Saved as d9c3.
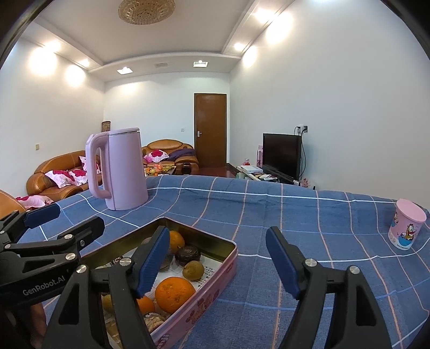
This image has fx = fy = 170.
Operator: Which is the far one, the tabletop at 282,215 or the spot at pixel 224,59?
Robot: The spot at pixel 224,59 is the farther one.
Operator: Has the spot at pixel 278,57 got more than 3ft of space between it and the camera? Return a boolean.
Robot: true
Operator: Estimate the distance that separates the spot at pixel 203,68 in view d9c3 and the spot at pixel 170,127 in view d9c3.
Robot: Somewhere around 6.0ft.
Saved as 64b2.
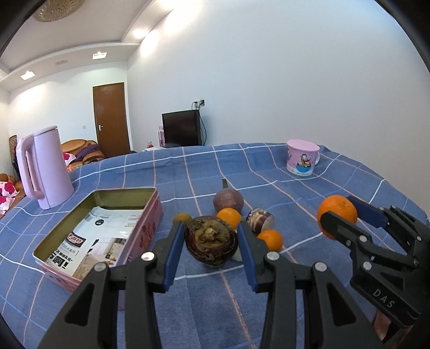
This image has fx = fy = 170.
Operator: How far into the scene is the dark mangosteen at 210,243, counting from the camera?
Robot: 0.4ft from the camera.
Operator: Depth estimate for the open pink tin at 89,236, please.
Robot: The camera is 0.7ft from the open pink tin at 89,236.
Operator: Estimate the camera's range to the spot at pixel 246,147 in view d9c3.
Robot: The spot at pixel 246,147 in view d9c3 sits about 10.4ft away.
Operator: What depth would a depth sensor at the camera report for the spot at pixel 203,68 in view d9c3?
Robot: Somewhere near 11.7ft.
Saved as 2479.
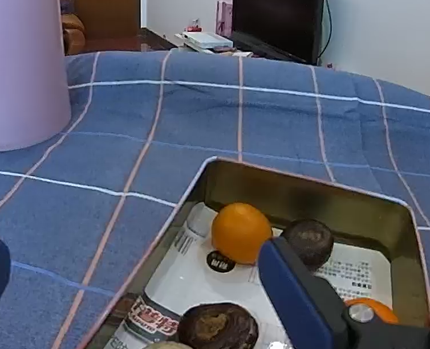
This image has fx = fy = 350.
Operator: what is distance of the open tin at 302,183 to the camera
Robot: 0.8ft, roughly.
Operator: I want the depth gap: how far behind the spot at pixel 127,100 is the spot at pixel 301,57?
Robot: The spot at pixel 301,57 sits 4.0ft further back.
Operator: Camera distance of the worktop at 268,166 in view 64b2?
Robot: Maybe 1.6ft.
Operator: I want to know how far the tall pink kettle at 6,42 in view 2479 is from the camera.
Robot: About 0.8ft from the camera.
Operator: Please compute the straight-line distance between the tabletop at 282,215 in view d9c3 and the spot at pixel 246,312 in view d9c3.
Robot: roughly 0.8ft
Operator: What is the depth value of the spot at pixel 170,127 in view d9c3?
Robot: Somewhere near 13.1ft.
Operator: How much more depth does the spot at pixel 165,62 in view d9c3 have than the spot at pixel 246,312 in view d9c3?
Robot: About 9.4ft further away.
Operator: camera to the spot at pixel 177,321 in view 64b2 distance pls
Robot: Roughly 0.4ft.
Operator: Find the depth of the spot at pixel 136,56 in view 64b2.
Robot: Somewhere near 8.4ft.
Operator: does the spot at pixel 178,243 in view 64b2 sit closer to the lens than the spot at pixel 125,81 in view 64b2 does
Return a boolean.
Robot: true
